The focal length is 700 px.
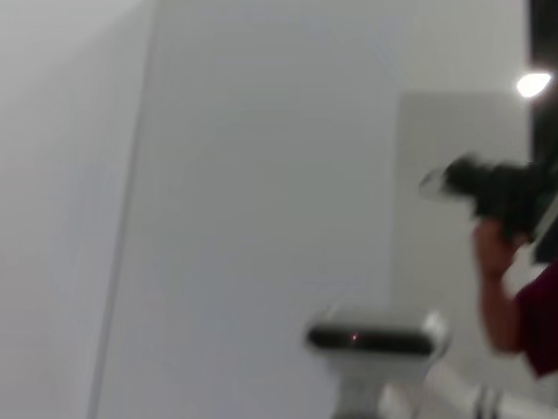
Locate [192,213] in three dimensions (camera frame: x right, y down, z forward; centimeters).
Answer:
(-12.6, 0.6, 102.6)

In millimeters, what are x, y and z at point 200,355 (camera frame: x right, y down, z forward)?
(-109, 202, 972)

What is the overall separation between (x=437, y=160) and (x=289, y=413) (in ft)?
4.207

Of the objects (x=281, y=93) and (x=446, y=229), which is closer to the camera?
(x=281, y=93)

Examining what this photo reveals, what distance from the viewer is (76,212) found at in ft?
2.927

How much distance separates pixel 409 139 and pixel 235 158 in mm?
1154

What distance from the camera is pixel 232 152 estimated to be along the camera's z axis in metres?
1.045

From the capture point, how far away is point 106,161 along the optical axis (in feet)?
3.178

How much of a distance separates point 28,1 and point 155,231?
374 mm

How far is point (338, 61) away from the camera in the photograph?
42.13 inches

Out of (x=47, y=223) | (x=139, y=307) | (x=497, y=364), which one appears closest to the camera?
(x=47, y=223)

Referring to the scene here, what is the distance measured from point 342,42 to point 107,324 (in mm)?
546

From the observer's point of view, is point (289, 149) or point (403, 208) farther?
point (403, 208)

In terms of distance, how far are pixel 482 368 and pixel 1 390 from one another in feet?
4.652

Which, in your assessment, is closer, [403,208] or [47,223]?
[47,223]

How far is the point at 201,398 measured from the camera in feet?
3.138

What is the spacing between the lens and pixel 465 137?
206.7 centimetres

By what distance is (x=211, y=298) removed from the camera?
0.990 m

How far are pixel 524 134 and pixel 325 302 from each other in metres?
1.305

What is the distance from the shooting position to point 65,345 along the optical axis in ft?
2.894

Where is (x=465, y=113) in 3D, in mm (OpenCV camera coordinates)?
(553, -285, 2090)

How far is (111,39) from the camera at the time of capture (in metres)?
0.972

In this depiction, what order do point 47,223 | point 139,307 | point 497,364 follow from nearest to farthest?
1. point 47,223
2. point 139,307
3. point 497,364
